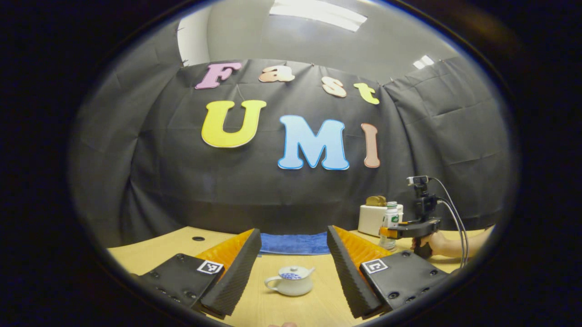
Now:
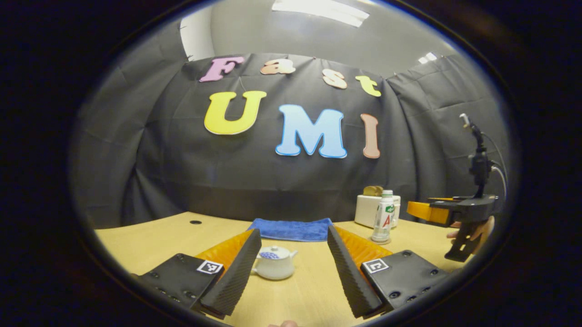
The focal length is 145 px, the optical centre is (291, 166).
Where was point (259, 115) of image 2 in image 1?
[260, 127]
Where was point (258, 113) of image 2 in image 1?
[258, 124]
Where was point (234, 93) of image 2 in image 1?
[233, 102]
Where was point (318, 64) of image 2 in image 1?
[317, 72]
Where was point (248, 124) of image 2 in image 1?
[248, 136]
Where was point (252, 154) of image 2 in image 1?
[254, 168]
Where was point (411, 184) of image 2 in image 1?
[410, 191]
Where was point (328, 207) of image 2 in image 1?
[332, 219]
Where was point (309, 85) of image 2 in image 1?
[309, 93]
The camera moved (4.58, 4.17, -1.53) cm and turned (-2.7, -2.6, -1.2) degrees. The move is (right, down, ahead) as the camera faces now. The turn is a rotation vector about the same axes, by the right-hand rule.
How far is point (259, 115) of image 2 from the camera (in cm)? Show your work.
In image 1: (260, 127)
Lens distortion: too large to triangulate
Estimated depth: about 74.4 cm
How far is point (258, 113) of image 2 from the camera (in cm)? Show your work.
In image 1: (258, 124)
Lens distortion: too large to triangulate
Estimated depth: about 74.5 cm
